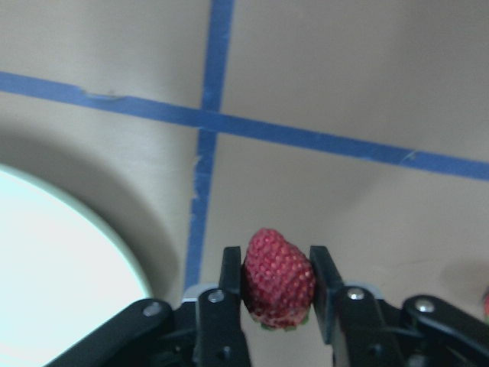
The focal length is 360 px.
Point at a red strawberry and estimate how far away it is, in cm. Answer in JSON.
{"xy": [279, 280], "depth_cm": 13.2}
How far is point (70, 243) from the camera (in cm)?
20.2
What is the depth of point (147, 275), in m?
0.215
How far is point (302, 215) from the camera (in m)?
0.196
